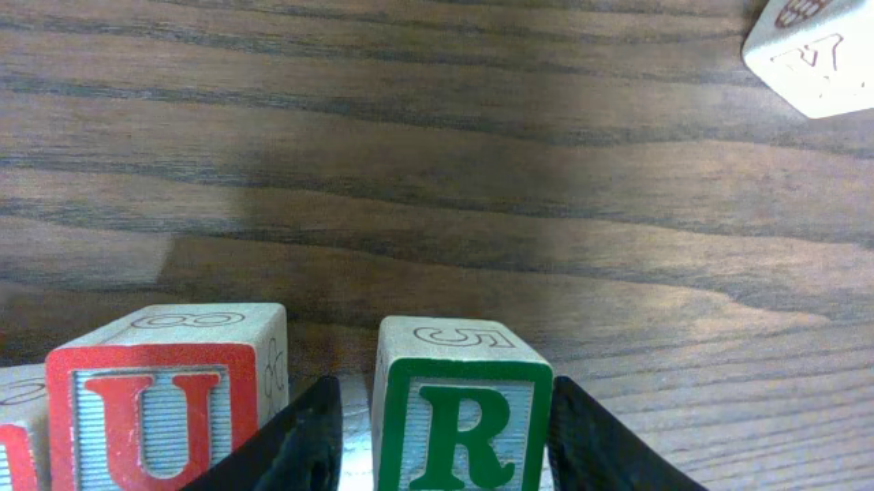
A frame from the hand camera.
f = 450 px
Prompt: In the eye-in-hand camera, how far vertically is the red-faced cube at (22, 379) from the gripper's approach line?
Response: Up: 13 mm.

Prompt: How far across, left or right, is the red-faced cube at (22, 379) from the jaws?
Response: Left: 77 mm.

